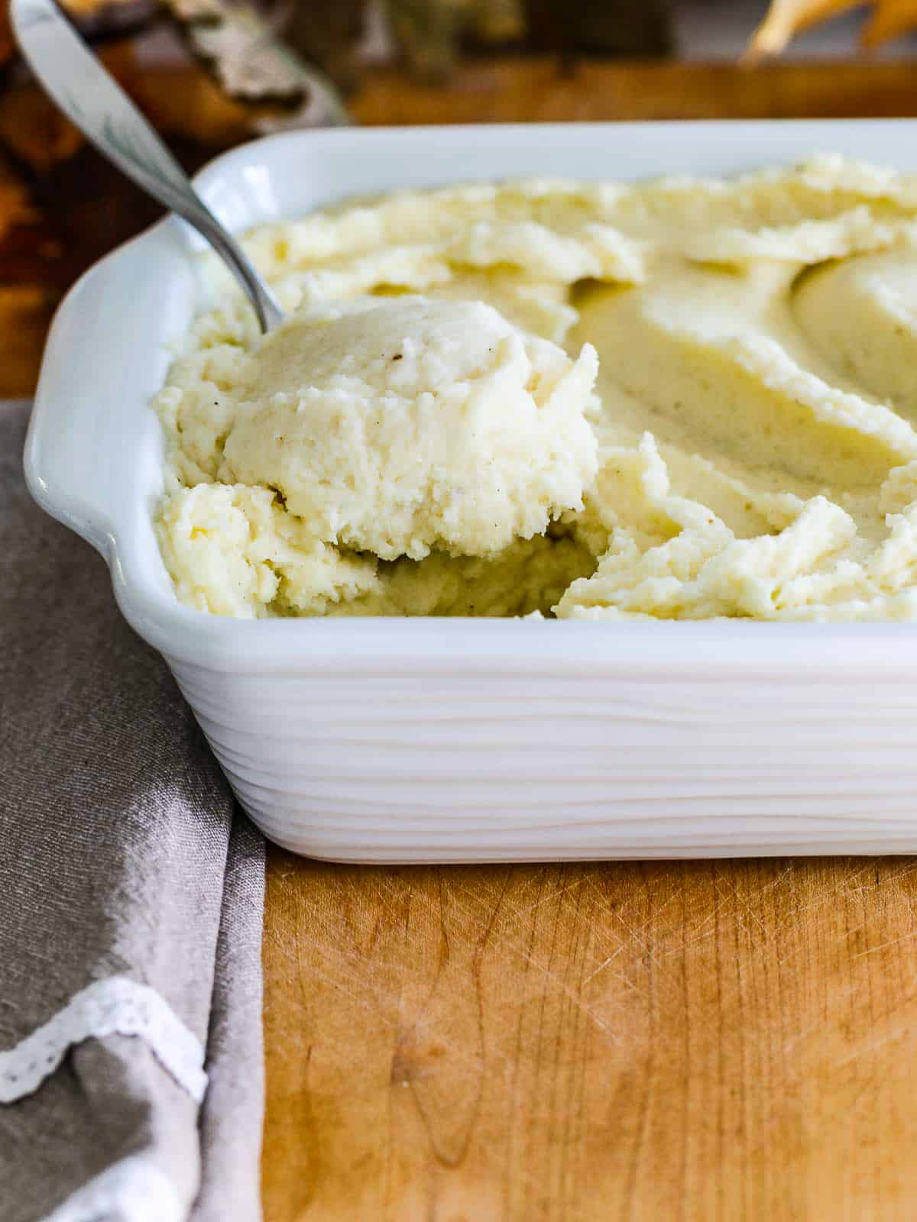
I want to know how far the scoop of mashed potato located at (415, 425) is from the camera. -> 49.1 centimeters
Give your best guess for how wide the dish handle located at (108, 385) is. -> 2.6 centimeters
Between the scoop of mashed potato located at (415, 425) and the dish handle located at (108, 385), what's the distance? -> 7.7 centimeters
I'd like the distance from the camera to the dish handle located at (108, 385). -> 51.6 centimeters
